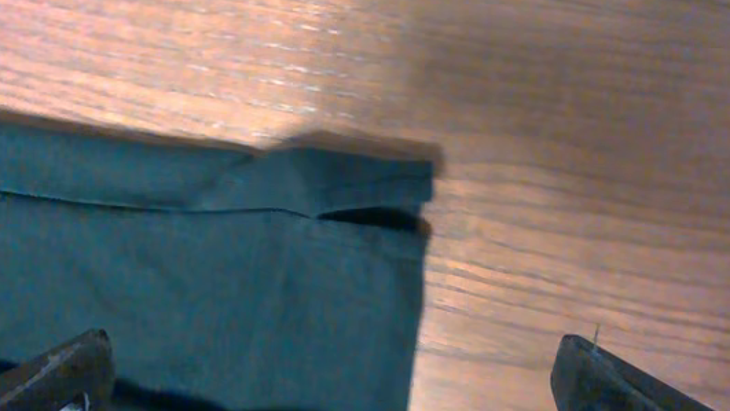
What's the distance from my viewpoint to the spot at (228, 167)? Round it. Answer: 7 in
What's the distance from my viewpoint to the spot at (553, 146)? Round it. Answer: 7 in
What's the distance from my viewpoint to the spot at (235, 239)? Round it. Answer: 7 in
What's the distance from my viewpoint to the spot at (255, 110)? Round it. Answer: 7 in
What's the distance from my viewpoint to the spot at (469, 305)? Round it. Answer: 7 in
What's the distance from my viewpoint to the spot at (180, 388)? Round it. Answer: 7 in
